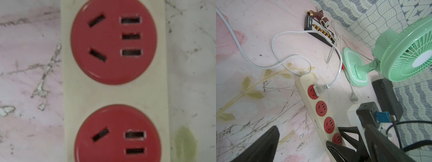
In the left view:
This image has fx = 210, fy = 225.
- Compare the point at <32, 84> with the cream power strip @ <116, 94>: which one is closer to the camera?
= cream power strip @ <116, 94>
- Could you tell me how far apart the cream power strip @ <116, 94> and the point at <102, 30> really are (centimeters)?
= 2.6
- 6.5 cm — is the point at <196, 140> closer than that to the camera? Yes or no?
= no
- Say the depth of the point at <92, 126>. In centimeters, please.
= 8.6
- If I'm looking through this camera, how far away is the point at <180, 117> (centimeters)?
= 11.5
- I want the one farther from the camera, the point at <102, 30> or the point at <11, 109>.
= point at <11, 109>
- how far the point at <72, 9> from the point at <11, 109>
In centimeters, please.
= 6.5
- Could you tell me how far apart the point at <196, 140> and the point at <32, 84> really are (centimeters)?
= 9.9
